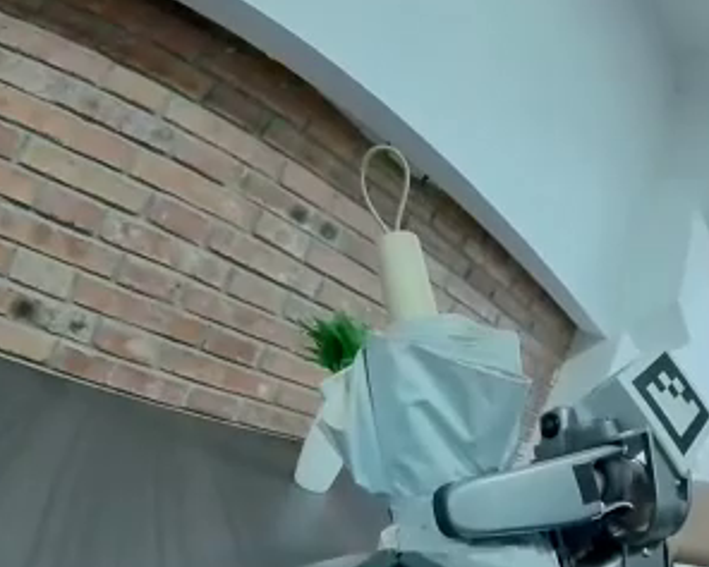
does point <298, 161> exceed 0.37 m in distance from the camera yep
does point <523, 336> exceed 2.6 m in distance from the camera nope
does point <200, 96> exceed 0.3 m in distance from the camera yep
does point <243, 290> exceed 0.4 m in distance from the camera yep
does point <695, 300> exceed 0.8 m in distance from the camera yep
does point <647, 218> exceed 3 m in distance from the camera nope
